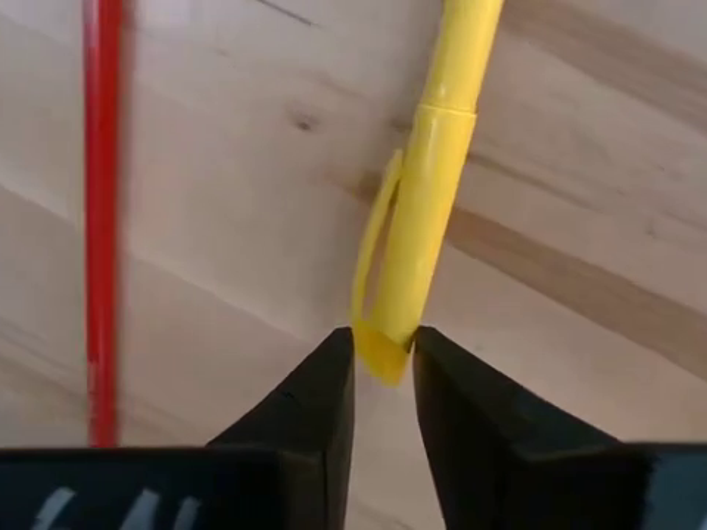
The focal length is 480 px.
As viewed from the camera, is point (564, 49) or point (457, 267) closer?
point (564, 49)

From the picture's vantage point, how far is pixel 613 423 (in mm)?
123

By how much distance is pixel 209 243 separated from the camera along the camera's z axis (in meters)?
0.124

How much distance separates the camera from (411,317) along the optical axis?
107 mm

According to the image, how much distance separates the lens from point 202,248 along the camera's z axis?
12.5cm

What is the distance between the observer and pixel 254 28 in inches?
3.97

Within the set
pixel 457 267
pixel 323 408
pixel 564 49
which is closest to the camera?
pixel 323 408

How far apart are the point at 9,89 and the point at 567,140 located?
133mm

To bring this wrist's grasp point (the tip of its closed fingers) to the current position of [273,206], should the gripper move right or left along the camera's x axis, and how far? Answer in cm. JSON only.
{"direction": "left", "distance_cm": 2.8}

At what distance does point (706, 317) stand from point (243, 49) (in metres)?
0.119

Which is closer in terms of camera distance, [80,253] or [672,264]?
[672,264]

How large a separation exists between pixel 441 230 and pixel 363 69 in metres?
0.038

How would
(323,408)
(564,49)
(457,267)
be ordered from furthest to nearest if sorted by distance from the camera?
(457,267), (564,49), (323,408)

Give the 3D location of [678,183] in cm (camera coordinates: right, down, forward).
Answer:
(6.6, -1.7, 9.8)

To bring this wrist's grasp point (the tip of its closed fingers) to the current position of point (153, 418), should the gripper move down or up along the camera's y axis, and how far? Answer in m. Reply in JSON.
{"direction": "down", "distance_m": 0.032}

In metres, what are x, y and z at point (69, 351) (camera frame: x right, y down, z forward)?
(-0.091, 0.028, 0.150)

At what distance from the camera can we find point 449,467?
0.081 metres

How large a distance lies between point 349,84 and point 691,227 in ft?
0.256

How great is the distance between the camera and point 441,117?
9.3cm

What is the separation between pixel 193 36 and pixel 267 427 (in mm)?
87

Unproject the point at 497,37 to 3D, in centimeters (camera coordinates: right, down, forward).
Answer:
(2.8, -4.5, 9.3)

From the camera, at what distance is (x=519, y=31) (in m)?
0.092

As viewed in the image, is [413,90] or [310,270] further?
[310,270]

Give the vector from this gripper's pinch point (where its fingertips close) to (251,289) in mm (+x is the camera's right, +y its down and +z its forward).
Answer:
(-35, -12, 18)

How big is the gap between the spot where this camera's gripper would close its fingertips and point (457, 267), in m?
0.025

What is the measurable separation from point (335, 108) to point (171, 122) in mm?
40

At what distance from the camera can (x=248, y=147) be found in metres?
0.112
